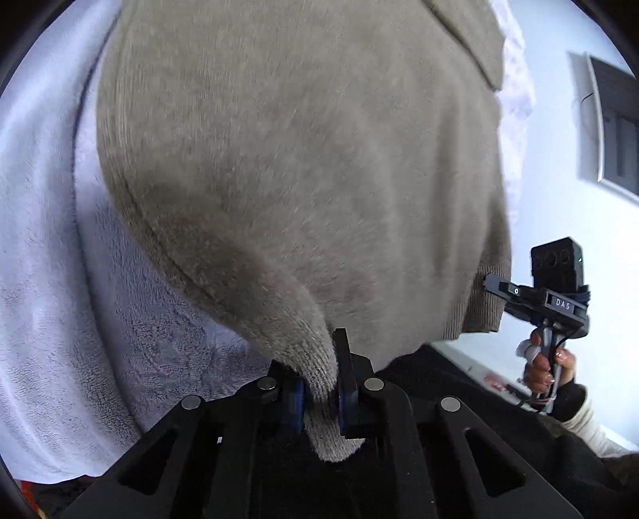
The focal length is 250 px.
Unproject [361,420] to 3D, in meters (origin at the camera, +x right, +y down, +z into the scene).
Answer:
(0.012, 0.045, 0.065)

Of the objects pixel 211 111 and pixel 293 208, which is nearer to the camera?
pixel 211 111

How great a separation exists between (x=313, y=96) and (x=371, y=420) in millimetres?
135

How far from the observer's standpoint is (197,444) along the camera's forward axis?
0.157 feet

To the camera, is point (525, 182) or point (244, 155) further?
point (525, 182)

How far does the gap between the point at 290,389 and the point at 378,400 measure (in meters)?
0.029

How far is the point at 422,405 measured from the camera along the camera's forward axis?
0.215 feet

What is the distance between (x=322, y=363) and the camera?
3.26 inches

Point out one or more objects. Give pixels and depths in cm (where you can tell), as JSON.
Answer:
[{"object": "pale fleece blanket", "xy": [43, 303]}, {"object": "sweater", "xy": [303, 168], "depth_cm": 10.8}]

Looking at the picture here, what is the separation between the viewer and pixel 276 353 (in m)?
0.081

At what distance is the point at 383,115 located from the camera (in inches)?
5.05

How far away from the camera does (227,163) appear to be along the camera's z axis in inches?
3.47

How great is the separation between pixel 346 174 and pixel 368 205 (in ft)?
0.073

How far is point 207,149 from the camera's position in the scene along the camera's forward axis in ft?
0.269

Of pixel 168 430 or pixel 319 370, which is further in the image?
pixel 319 370

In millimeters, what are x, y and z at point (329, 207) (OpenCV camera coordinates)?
(4, -32, 121)

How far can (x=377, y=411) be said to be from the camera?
0.067 metres

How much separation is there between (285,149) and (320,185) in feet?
0.083
